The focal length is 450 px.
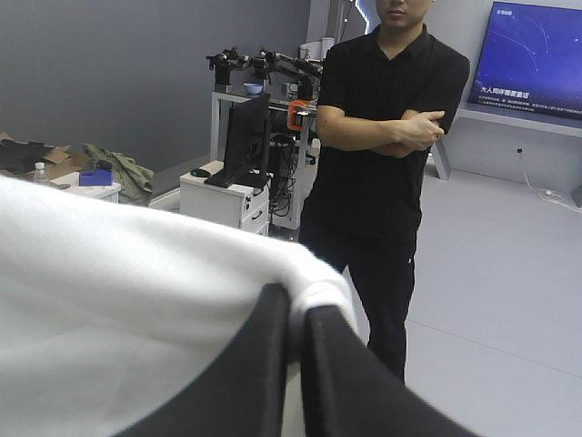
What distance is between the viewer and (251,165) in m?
2.798

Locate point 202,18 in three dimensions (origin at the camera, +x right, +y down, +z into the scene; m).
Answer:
(-0.713, -1.453, 3.675)

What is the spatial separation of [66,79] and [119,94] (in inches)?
16.50

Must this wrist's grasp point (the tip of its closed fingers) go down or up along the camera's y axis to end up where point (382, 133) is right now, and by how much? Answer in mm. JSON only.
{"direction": "up", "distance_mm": 217}

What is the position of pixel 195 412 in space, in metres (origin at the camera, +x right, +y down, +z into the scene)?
(-0.013, 0.030, 0.064)

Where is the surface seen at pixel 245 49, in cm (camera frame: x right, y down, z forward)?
(-43.8, -143.8, 438.7)

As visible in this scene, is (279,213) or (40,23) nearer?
(40,23)

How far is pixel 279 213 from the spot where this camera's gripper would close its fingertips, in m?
3.385

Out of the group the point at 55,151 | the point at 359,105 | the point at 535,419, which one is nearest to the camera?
the point at 359,105

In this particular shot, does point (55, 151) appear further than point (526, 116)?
No

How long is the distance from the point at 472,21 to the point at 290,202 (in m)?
2.445

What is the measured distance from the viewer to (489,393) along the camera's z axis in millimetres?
1913

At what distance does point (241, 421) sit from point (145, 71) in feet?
11.459

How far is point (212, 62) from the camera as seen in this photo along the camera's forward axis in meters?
3.294

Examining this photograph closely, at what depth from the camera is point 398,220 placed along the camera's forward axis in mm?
1449

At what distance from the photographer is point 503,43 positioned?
413.4 centimetres

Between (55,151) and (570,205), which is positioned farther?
(570,205)

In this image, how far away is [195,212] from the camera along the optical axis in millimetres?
2567

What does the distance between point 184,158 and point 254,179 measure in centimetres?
138.0

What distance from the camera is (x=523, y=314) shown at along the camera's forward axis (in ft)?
8.269

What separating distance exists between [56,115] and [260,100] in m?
1.229

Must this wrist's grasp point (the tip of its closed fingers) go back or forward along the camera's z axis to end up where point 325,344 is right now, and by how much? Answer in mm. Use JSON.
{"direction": "back", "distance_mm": 36}

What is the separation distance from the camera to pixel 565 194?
4.231 metres

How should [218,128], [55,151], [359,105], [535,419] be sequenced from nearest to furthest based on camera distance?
1. [359,105]
2. [535,419]
3. [55,151]
4. [218,128]

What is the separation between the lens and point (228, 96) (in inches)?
131.43

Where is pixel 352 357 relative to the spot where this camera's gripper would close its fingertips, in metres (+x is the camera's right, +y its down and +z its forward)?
(0.010, -0.003, -0.040)

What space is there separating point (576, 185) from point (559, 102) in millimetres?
776
